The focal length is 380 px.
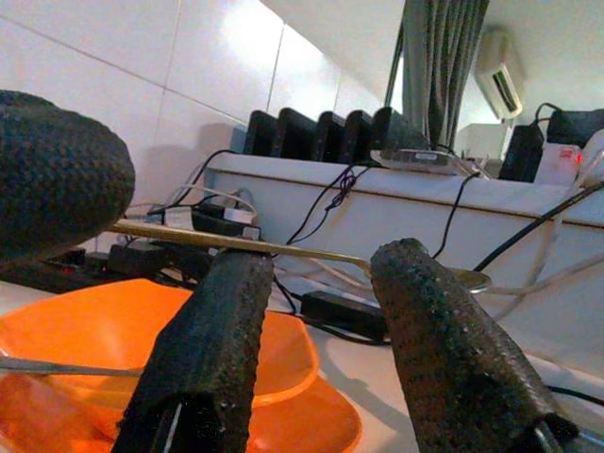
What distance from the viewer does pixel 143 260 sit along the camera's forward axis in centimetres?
45.3

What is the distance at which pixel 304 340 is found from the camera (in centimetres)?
27.6

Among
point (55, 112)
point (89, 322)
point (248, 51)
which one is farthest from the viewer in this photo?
point (248, 51)

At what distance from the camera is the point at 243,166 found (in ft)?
2.490

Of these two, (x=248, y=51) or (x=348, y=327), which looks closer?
(x=348, y=327)

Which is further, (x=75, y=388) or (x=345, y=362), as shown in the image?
(x=345, y=362)

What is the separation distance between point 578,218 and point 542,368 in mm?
175

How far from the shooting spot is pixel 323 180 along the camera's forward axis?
627 mm

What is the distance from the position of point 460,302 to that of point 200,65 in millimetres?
824

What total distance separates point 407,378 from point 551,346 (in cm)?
45.2

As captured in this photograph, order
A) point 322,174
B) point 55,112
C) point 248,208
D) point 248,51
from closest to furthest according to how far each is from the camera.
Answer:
point 55,112 < point 322,174 < point 248,208 < point 248,51

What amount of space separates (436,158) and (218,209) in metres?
0.382

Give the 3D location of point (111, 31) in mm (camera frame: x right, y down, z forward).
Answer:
(-326, -329, 644)

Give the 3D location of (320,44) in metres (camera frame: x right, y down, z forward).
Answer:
(0.052, -0.495, 1.045)

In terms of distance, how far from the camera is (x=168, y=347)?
61 mm

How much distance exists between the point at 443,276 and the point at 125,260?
17.38 inches

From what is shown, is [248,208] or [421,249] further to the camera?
[248,208]

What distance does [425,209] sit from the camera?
51.4 centimetres

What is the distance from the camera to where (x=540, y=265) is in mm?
422

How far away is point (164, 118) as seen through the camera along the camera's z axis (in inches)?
29.18

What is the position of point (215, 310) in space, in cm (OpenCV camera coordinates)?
(-1.5, 1.5, 6.6)

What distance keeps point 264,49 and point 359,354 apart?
0.745m

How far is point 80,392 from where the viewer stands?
6.22 inches
